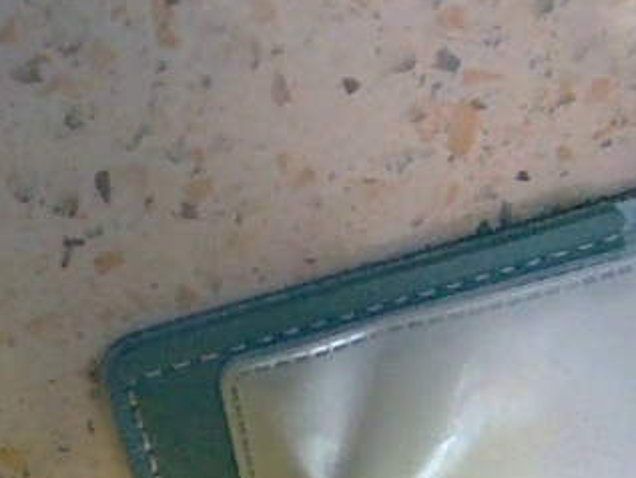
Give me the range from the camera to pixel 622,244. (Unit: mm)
Around 93 mm.
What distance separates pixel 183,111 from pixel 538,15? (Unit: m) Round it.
About 0.04 m, straight-line.
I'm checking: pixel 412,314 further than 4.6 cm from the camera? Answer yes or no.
yes
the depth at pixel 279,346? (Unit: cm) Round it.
About 8 cm.
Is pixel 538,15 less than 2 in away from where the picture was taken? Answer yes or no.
no
